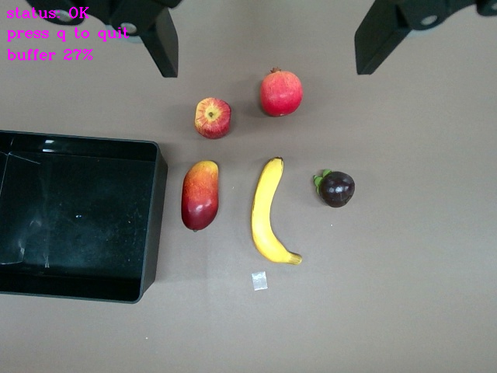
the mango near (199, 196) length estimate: 11.4 centimetres
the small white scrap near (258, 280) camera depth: 52.7 centimetres
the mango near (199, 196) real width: 6.1 centimetres
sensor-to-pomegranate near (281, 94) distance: 51.7 centimetres
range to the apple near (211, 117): 51.2 centimetres
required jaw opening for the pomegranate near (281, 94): 7.7 centimetres
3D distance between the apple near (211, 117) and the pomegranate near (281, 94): 12.7 centimetres
